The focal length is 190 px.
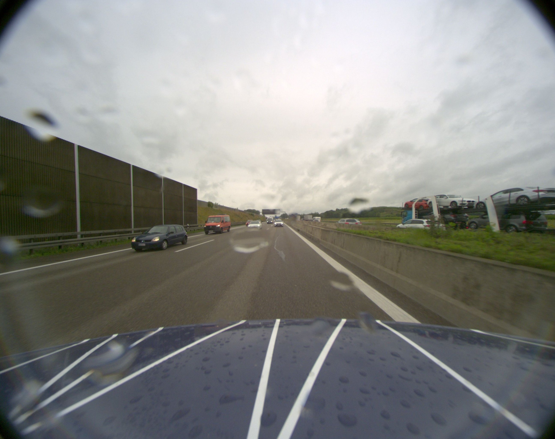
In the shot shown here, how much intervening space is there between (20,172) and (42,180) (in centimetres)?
101

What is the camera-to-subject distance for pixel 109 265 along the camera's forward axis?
7.93 m

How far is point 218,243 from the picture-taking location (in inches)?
565

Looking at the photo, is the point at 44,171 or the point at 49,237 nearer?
the point at 49,237

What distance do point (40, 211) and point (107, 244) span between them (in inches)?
164

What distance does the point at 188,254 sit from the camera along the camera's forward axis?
9.71 metres

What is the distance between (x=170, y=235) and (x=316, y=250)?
8517 mm

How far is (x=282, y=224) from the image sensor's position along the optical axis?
42115mm

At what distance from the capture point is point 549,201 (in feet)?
39.4

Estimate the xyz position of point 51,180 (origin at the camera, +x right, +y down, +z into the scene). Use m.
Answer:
(-14.04, -2.53, 12.03)

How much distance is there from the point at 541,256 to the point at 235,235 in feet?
63.2

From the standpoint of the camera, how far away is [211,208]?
66682mm

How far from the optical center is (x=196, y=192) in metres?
33.1

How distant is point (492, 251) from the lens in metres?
3.92

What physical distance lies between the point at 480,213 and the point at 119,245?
28.7m

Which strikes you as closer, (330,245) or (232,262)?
(232,262)

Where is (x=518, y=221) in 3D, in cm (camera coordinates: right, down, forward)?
(1624, -1, 1320)

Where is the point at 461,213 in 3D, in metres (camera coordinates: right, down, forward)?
(16.74, -0.72, 17.85)

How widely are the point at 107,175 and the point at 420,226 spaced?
26.3 m

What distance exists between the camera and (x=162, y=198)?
23377mm

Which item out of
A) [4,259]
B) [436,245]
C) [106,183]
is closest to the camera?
[436,245]

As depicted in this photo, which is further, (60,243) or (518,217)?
(518,217)

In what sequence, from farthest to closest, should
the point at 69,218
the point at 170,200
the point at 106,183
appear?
the point at 170,200
the point at 106,183
the point at 69,218
